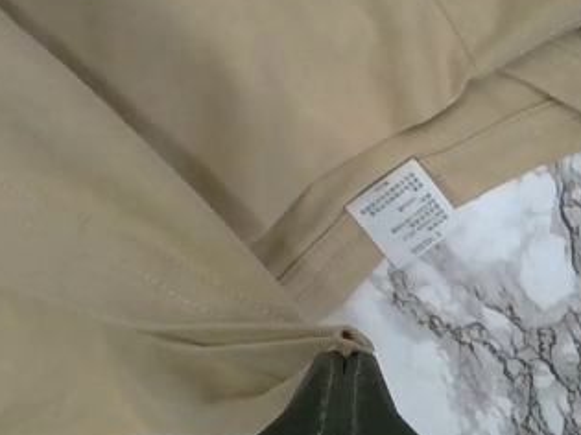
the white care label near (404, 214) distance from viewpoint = 0.262 m
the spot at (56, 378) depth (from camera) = 0.264 m
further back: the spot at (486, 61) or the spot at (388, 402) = the spot at (486, 61)
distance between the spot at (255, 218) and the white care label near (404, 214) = 0.054 m
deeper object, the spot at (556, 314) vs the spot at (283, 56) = the spot at (556, 314)
